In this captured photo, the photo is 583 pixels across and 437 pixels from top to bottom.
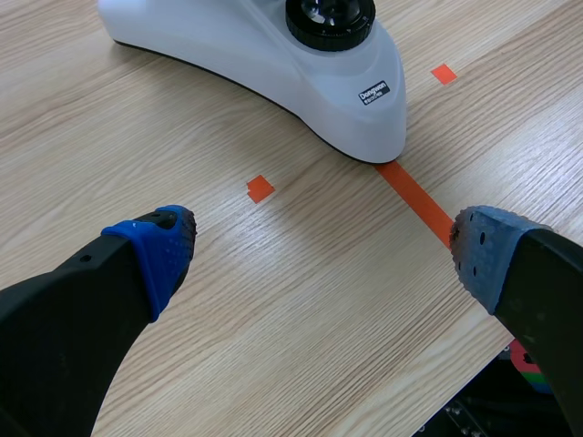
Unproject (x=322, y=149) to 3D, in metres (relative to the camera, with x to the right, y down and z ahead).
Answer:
(0.024, -0.065, 0.309)

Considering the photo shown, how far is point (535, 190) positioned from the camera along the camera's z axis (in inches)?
11.78

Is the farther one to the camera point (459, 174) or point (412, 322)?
point (459, 174)

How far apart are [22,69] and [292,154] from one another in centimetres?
26.9

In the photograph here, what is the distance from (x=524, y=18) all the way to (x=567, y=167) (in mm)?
183

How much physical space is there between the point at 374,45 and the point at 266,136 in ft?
0.367

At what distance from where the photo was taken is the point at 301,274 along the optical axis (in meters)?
0.269

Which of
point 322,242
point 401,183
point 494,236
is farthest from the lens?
point 401,183

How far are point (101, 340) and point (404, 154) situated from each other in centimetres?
28.3

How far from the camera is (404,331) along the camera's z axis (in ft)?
0.837

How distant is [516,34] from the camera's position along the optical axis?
14.48 inches

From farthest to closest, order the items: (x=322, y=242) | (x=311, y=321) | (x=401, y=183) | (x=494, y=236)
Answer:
(x=401, y=183) → (x=322, y=242) → (x=311, y=321) → (x=494, y=236)

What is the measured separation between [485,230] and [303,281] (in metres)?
0.181

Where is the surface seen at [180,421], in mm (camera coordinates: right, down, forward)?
(-74, 128, 231)

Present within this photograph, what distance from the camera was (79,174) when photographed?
29.4cm

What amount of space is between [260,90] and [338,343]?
0.208m

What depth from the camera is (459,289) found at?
0.267 m

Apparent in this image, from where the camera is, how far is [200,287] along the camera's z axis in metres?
0.263

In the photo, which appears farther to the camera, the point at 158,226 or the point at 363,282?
the point at 363,282

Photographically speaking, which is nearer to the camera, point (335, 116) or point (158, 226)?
point (158, 226)

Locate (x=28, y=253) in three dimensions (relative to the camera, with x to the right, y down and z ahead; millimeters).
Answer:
(-201, 22, 269)

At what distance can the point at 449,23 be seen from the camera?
0.371 meters

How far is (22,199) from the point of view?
0.284 m
